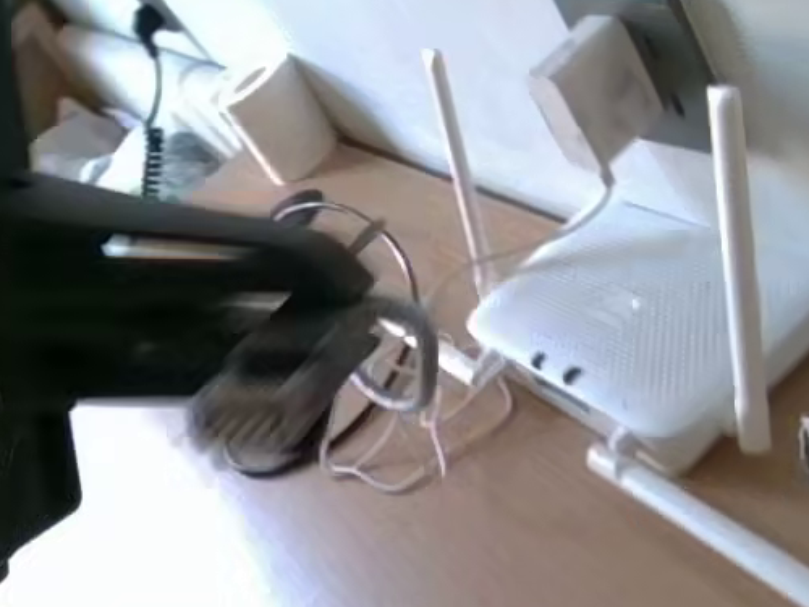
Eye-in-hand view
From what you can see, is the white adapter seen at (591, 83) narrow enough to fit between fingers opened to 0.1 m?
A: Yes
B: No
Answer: A
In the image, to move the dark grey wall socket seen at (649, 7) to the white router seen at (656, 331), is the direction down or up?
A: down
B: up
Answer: A
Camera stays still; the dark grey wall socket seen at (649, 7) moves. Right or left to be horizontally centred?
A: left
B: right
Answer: A
